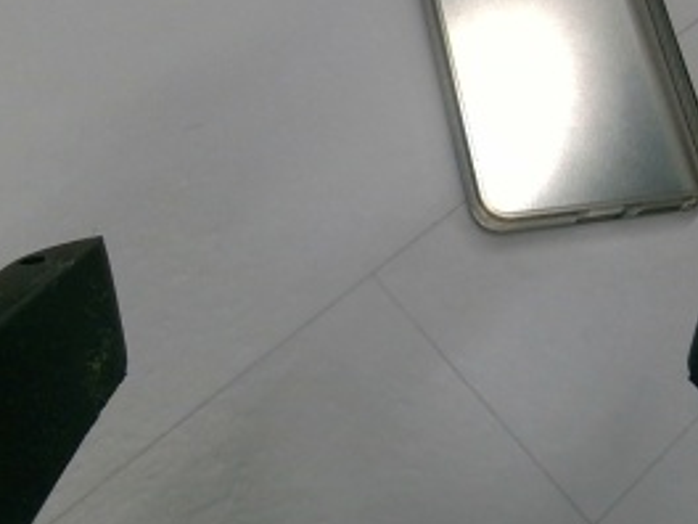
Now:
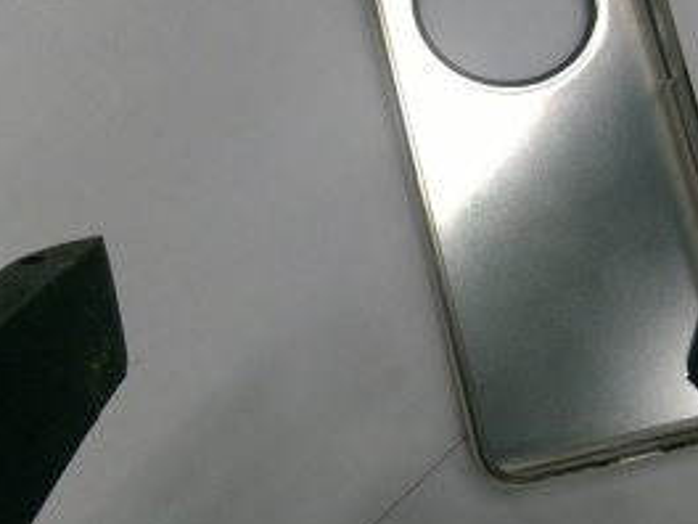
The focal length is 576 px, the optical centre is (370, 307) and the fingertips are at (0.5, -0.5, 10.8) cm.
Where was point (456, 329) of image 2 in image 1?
[461, 111]
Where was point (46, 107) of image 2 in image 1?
out of view
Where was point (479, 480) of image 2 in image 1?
[476, 233]
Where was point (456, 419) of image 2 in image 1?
[458, 185]
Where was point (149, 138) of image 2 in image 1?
out of view
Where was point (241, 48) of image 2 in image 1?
out of view
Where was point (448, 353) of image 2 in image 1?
[453, 134]
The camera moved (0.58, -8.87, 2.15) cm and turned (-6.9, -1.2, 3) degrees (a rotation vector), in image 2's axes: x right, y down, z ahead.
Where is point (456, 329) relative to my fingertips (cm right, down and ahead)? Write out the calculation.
Same point in image 1: (461, 111)
Lens distortion: small
With the camera's turn undone = (461, 111) rotated by (6.9, 1.2, -3) degrees = (466, 24)
Disparity in y = 24 - 329 = -305 px
Pixels from centre = 24 - 307 = -283 px
Depth = (focal length × move down - pixels from centre × move ahead) / disparity = (576 × (-8.87) - (-283) × 2.15) / (-305) = (-5109.12 - (-608.45)) / (-305) = -4500.67 / (-305) = 14.8 cm
Right of the camera = (x - centre x) × depth / focal length = (456 - 370) × 14.8 / 576 = 2.2 cm
Down from the camera = (y - centre y) × depth / focal length = (329 - 307) × 14.8 / 576 = 0.6 cm
From the fingertips = (right, down, depth) - fingertips = (2.2, 0.6, 14.8) - (0.5, -0.5, 10.8) = (1.7, 1.1, 4.0) cm
Between the fingers? no
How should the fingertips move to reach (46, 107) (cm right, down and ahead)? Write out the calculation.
Same point in image 1: out of view, so can't triangulate
Depth ≈ 16.0 cm
Right of the camera = (x - centre x) × depth / focal length = (46 - 370) × 16.0 / 576 = -9.0 cm
Down from the camera = (y - centre y) × depth / focal length = (107 - 307) × 16.0 / 576 = -5.6 cm
From the fingertips = (right, down, depth) - fingertips = (-9.0, -5.6, 16.0) - (0.5, -0.5, 10.8) = (-9.5, -5.1, 5.2) cm
Between the fingers? no
